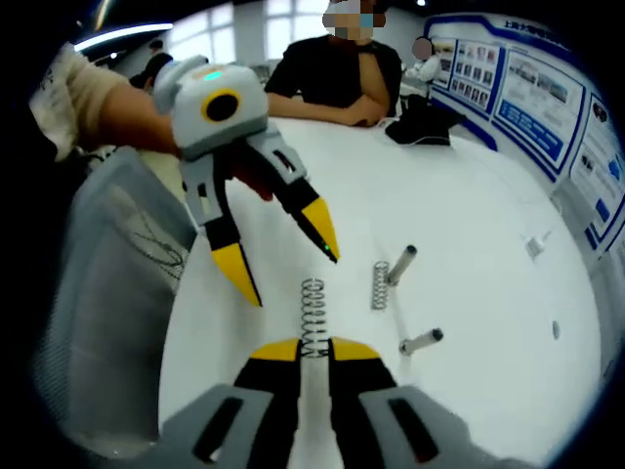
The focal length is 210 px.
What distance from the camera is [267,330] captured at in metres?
0.175

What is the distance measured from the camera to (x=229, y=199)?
0.936 feet

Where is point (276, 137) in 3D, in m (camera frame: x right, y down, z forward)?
(-0.033, -0.089, 0.156)

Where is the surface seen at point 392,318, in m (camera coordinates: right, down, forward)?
(0.076, 0.076, 0.185)

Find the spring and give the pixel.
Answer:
[312, 317]

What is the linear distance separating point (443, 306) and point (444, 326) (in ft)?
0.081

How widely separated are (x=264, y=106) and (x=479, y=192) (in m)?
0.448

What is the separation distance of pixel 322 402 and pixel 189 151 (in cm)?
22.9

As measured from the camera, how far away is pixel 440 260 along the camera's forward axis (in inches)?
8.99

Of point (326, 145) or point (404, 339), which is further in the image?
point (326, 145)

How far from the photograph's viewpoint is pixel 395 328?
0.585 feet

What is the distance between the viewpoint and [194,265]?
214mm

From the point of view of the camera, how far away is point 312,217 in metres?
0.146

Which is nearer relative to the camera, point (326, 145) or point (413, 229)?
point (413, 229)

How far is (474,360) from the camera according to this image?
14.7cm

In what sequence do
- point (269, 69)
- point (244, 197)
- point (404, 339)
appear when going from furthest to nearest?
point (269, 69) > point (244, 197) > point (404, 339)

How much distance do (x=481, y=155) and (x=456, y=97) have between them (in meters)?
2.912

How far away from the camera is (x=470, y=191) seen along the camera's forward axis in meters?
0.332
